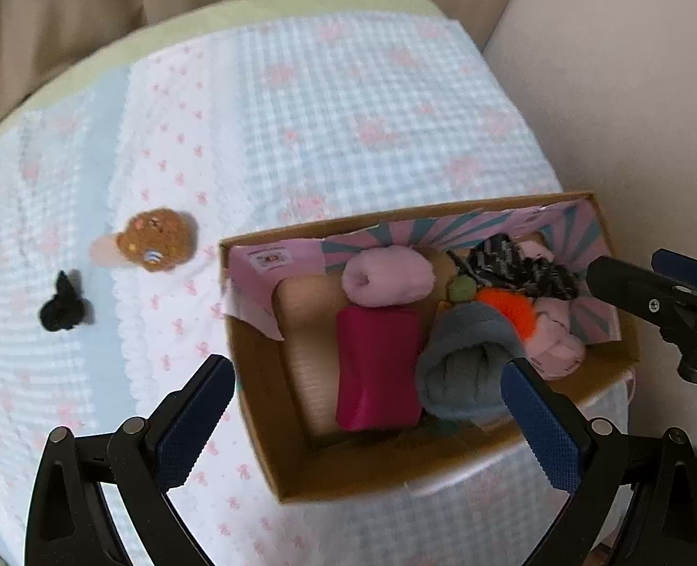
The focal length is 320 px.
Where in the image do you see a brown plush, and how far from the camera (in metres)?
[156,243], 0.252 metres

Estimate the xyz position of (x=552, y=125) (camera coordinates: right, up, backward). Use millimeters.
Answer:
(378, 295, -449)

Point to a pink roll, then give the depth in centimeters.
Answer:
(386,278), 22.8 centimeters

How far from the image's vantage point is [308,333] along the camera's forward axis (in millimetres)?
272

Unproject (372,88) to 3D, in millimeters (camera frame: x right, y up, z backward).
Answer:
(27, 243, -343)

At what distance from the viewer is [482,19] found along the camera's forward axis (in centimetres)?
45.5

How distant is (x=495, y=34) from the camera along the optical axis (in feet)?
1.570

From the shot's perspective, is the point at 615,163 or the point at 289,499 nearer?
the point at 289,499

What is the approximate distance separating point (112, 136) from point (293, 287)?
0.342 metres

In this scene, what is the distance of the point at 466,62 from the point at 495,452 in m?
0.493

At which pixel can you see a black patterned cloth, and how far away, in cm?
(517, 264), 26.2 cm

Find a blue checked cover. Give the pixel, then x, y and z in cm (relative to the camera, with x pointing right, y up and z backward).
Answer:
(317, 123), at (-3.7, 17.9, -32.6)

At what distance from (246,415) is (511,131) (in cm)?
42.8

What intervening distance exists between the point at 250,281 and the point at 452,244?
17.3 centimetres

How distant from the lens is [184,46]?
343 mm

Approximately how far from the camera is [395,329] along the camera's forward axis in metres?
0.238

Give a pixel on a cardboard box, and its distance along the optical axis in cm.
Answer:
(260, 406), 18.8 cm

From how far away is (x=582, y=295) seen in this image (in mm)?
250

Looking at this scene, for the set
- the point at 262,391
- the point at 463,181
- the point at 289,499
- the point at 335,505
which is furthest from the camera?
the point at 463,181

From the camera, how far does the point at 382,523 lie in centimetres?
24.1

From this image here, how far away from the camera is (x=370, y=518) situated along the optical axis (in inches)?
9.52

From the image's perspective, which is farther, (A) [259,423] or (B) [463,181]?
(B) [463,181]

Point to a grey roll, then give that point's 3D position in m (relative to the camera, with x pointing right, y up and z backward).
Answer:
(463, 366), at (0.079, -0.058, -0.205)
